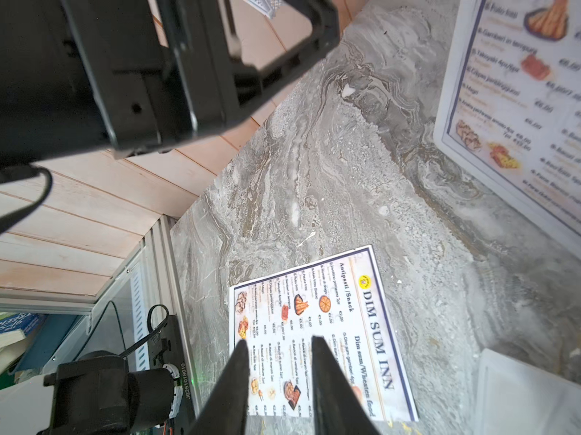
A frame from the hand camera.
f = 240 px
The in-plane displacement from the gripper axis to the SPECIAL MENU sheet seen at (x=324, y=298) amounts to 4.4 centimeters to the right and 10.8 centimeters down.
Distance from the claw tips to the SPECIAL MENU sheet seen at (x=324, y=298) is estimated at 18.1 centimeters.
